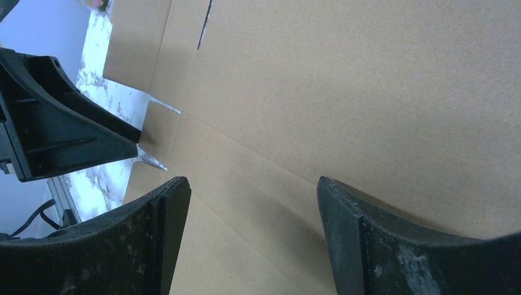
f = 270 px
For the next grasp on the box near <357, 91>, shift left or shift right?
For the box near <357, 91>, it's right.

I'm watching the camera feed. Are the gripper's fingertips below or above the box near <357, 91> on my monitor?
The gripper's fingertips appear below the box near <357, 91> in the photo.

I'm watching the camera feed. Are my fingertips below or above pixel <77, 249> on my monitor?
In the frame, the fingertips are above pixel <77, 249>.

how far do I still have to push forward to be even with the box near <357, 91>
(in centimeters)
Looks like 3.5 centimeters.

